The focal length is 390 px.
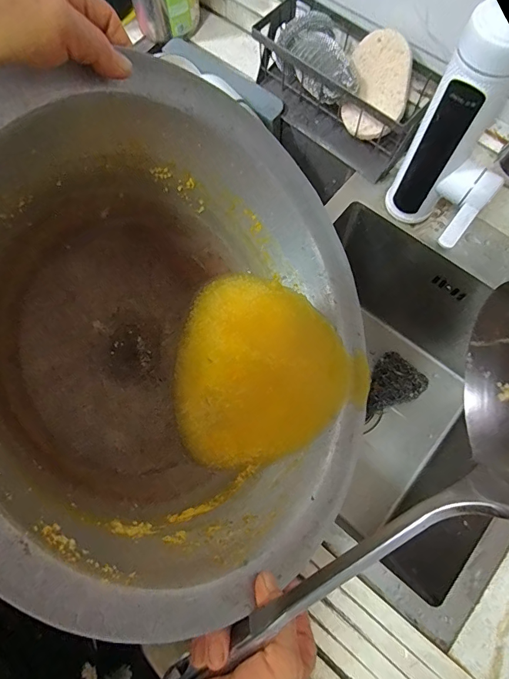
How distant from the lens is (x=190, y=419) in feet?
1.320

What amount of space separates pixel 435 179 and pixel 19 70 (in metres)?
0.388

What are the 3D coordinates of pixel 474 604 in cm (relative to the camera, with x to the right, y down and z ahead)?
(21.0, 25.3, 37.7)

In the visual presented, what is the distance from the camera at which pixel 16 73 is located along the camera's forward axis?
21.3cm

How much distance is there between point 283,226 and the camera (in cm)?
42.0

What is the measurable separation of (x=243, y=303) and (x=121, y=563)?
0.275 m

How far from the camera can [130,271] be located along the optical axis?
39.3 centimetres

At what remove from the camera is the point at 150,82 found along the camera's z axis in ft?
0.939

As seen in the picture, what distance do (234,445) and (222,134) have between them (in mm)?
290

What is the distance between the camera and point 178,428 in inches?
15.66

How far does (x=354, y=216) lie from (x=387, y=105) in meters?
0.132

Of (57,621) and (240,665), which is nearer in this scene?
(57,621)

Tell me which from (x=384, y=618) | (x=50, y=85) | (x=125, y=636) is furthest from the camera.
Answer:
(x=384, y=618)

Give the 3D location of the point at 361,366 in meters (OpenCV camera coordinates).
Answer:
(0.116, 0.029, 0.426)

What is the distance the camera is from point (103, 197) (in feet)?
1.129

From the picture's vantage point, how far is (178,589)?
0.245 meters

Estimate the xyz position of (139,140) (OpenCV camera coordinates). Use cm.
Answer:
(-9.3, -16.1, 31.9)

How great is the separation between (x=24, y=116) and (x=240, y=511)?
1.055 feet

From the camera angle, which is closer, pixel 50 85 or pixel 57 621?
pixel 57 621

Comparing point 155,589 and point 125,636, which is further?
point 155,589

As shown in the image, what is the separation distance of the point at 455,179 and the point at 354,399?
261 millimetres

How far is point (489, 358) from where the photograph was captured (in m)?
0.239

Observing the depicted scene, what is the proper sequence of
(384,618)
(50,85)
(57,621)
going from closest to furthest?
(57,621), (50,85), (384,618)
